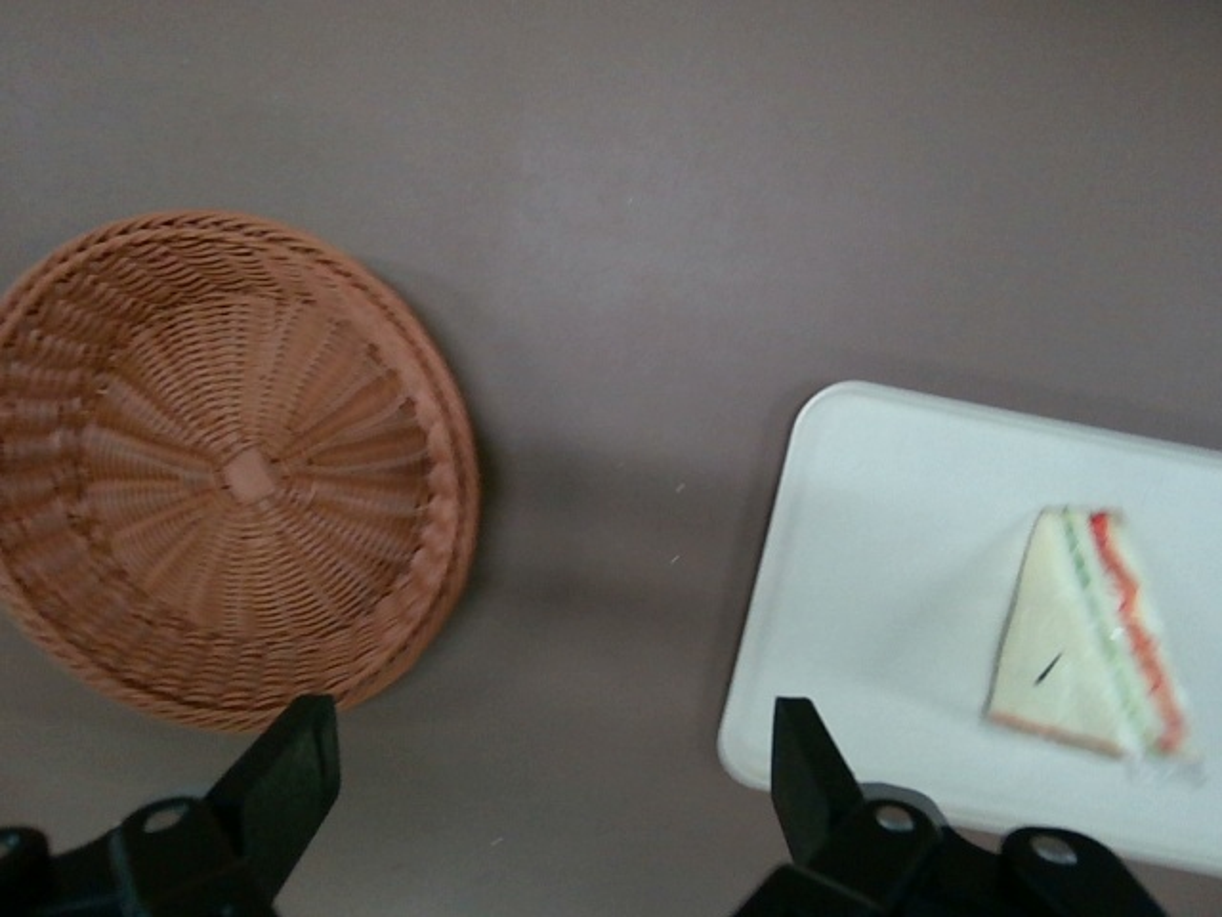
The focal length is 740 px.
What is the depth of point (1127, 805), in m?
0.49
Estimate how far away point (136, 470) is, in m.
0.45
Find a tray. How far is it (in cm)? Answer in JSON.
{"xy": [860, 575], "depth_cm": 46.2}
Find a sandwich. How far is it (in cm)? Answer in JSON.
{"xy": [1093, 637], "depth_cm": 40.1}
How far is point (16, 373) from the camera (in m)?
0.41
